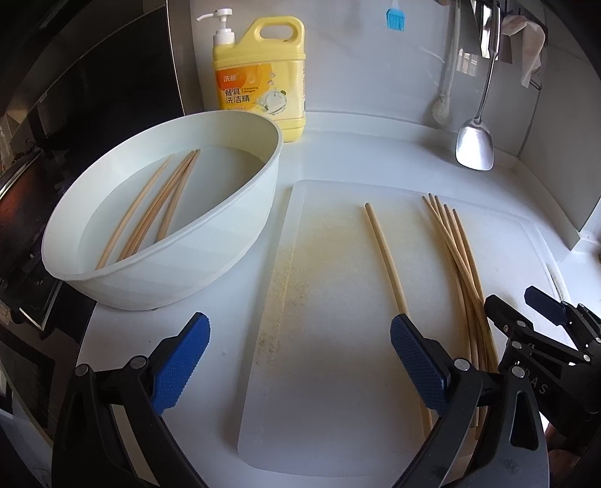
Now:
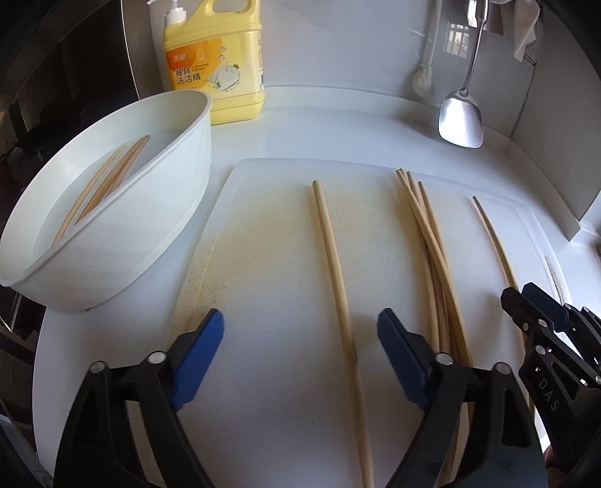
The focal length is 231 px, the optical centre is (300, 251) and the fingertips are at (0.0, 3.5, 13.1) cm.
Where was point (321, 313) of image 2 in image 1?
[383, 308]
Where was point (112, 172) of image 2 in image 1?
[168, 182]
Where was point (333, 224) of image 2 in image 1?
[387, 238]
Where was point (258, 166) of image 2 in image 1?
[315, 187]
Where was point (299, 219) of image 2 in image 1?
[358, 233]
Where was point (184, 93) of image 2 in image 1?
[241, 115]
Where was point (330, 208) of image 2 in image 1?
[382, 225]
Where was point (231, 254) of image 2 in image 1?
[309, 259]
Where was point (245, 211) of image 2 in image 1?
[313, 225]
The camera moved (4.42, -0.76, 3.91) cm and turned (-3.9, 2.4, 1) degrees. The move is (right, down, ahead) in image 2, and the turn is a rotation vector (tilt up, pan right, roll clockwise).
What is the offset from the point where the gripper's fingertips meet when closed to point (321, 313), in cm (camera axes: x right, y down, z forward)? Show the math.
Match in image 1: (383, 308)
Lens distortion: too large to triangulate
Estimated depth ≈ 12.3 cm
Right of the camera = (x - centre x) · depth / focal length = (321 - 300) · 12.3 / 231 = 1.1 cm
Down from the camera = (y - centre y) · depth / focal length = (313 - 251) · 12.3 / 231 = 3.3 cm
From the fingertips = (right, down, depth) - fingertips = (1.1, 3.3, 12.3) - (0.0, 3.5, 13.1) = (1.1, -0.2, -0.8) cm
Would the fingertips close on that exact spot? yes
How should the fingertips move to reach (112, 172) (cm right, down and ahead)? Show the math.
Match in image 1: (168, 182)
Lens distortion: too large to triangulate
Estimated depth ≈ 18.9 cm
Right of the camera ≈ -21.9 cm
Down from the camera ≈ -9.1 cm
From the fingertips = (right, down, depth) - fingertips = (-21.9, -9.1, 18.9) - (0.0, 3.5, 13.1) = (-21.9, -12.6, 5.8) cm
Would the fingertips close on that exact spot? no
